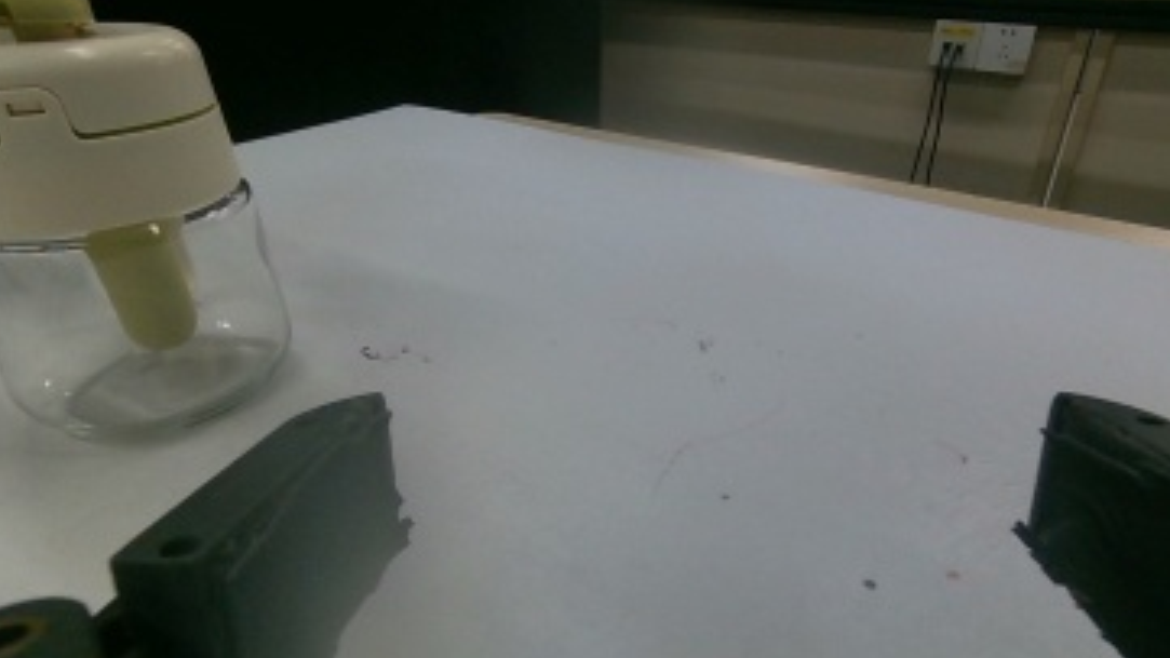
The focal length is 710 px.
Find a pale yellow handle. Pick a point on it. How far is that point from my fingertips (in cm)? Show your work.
Where the fingertips would meet: at (702, 416), depth ≈ 11.2 cm
Pale yellow handle: at (134, 254), depth ≈ 20.6 cm
Forward = object depth − fingertip depth = 20.6 − 11.2 = 9.4 cm
Right of the fingertips ≈ -16.0 cm
Down from the fingertips ≈ -4.2 cm
Straight-line distance = √(forward² + right² + down²) = √(9.4² + (-16.0)² + (-4.2)²) = 19.0 cm
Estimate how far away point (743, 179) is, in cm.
45.9
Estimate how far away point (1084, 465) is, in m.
0.080
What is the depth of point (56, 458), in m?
0.222
